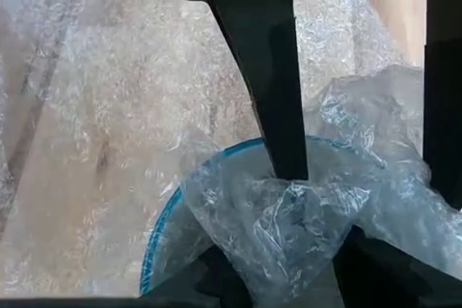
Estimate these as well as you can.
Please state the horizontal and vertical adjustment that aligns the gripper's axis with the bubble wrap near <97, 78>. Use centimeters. 12.2 cm to the left and 4.6 cm up.
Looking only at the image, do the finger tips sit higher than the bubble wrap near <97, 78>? No.
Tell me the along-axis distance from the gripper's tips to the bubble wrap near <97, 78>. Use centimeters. Around 11.5 cm to go.
